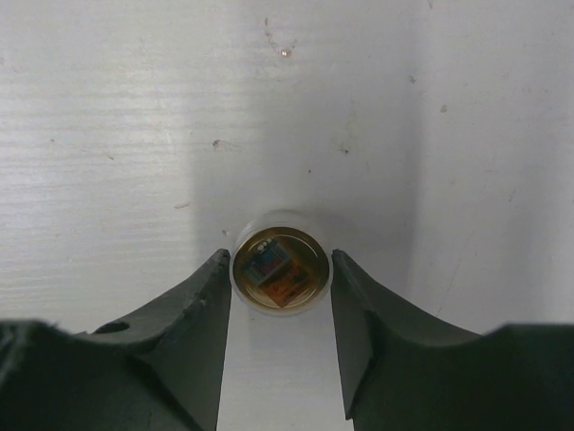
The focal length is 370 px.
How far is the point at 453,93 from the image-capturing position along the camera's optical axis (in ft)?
0.452

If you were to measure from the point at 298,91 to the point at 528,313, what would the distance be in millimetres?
139

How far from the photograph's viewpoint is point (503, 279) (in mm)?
158

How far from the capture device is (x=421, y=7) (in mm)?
130

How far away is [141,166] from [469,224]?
5.36 inches

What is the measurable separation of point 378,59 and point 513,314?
12.5cm

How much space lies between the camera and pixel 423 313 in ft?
0.280

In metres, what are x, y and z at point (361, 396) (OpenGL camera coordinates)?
(0.018, -0.044, -0.090)

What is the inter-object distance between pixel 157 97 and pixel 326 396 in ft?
0.506

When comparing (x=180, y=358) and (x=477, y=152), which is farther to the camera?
(x=477, y=152)

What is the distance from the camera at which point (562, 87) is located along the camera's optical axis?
13.6cm

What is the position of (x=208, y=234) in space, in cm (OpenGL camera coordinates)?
(-3.3, -0.8, -15.6)

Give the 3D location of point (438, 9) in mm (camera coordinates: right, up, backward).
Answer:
(54, 74, -130)

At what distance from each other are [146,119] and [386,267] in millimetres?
116

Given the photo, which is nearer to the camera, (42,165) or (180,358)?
(180,358)

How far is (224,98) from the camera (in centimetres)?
14.1

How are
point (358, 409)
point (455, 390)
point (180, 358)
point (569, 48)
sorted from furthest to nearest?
point (569, 48)
point (358, 409)
point (180, 358)
point (455, 390)

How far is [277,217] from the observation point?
5.96 inches

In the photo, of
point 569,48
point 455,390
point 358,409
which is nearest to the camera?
point 455,390

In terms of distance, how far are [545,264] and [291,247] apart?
0.360 ft

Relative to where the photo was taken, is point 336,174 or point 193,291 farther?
point 336,174

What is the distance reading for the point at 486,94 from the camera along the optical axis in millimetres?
138

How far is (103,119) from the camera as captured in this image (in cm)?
14.4
